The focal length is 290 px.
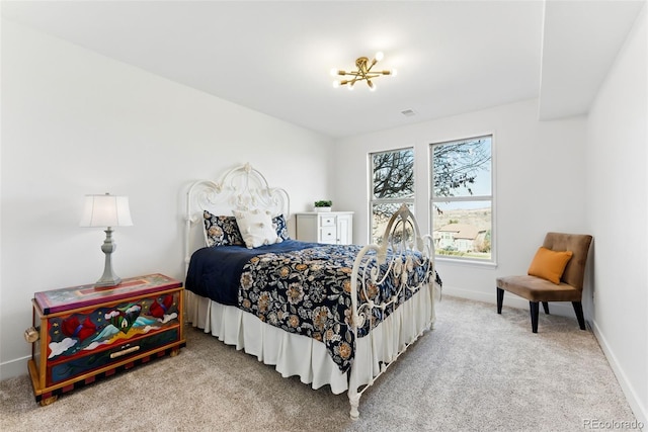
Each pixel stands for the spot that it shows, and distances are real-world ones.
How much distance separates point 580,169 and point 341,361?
3345 mm

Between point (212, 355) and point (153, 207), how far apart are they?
1.48 meters

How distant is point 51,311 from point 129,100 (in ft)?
6.09

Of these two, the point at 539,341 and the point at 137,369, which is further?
the point at 539,341

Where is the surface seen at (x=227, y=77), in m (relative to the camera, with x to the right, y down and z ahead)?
(-0.96, -1.38, 2.85)

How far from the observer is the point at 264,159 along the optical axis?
3861 mm

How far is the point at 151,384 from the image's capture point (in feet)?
6.22

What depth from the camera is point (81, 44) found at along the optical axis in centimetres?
230

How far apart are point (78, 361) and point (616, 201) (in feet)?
12.4

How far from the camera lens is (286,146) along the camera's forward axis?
165 inches

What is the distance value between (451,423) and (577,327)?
2178 mm

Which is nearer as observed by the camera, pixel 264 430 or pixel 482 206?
pixel 264 430

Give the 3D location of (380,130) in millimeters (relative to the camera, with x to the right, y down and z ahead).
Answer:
(897, -1373, 4566)

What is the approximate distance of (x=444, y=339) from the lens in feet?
8.39

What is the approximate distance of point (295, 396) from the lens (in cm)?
177

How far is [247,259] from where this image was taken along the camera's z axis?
2.33 meters

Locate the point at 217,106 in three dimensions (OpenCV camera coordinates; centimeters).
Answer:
(-124, -127, 331)

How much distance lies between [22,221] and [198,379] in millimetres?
1699

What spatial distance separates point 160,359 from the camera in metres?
2.21

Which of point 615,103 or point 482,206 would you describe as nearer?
point 615,103

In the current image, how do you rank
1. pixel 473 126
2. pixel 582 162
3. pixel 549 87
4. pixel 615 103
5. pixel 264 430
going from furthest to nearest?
1. pixel 473 126
2. pixel 582 162
3. pixel 549 87
4. pixel 615 103
5. pixel 264 430

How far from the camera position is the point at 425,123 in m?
4.13

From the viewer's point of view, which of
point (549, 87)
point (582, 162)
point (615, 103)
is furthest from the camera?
point (582, 162)
